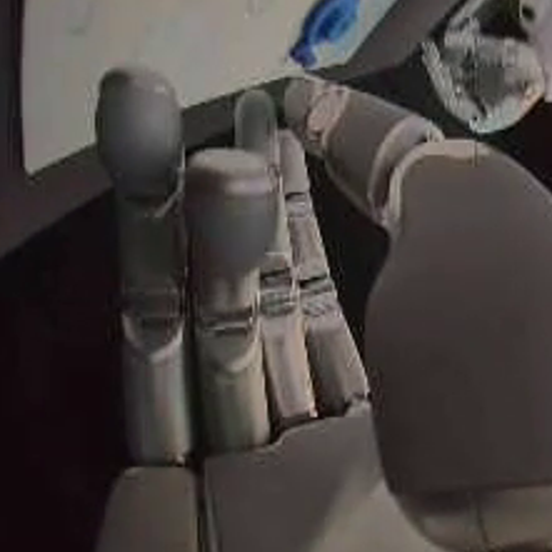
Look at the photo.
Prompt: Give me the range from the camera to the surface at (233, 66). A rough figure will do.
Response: Approx. 9 in

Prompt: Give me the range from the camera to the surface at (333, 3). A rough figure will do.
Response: Approx. 9 in

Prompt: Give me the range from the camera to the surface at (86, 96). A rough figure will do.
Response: Approx. 6 in

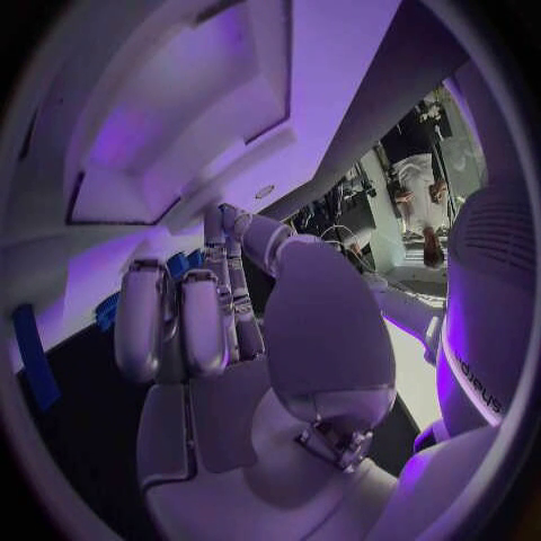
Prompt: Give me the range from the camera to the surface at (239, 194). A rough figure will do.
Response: Approx. 5 in

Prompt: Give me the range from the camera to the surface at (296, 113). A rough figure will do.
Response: Approx. 3 in

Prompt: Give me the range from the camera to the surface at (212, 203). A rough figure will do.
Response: Approx. 4 in

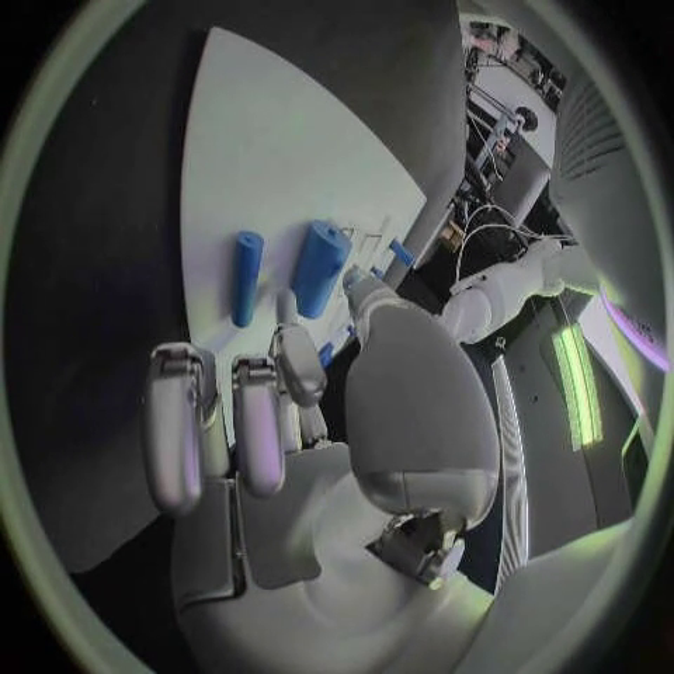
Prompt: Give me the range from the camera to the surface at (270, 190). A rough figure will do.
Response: Approx. 3 in

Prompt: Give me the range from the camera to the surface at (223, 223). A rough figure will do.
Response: Approx. 3 in

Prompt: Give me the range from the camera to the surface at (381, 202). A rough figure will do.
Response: Approx. 7 in

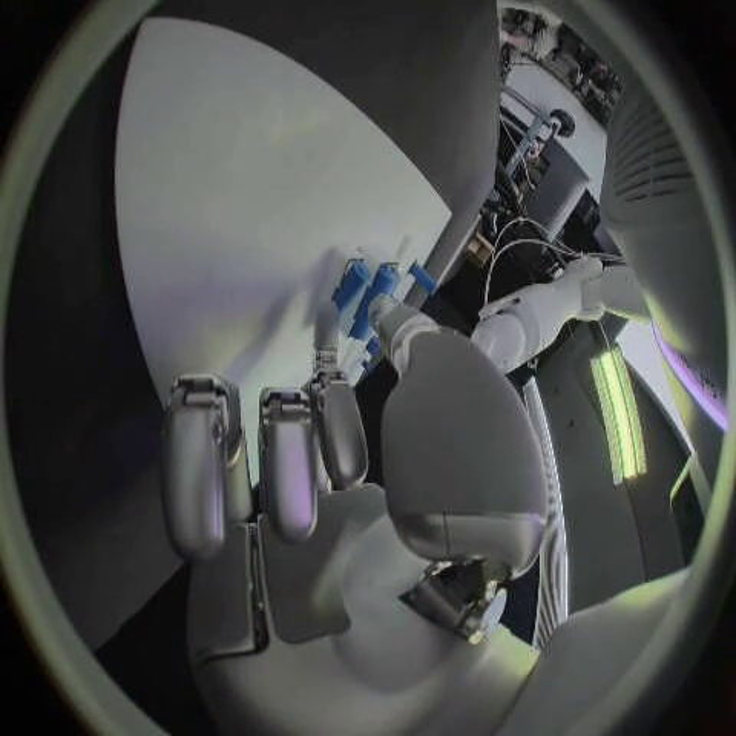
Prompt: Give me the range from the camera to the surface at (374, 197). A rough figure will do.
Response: Approx. 5 in

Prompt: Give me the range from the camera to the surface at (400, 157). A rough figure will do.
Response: Approx. 4 in

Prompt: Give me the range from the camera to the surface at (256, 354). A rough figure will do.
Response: Approx. 5 in

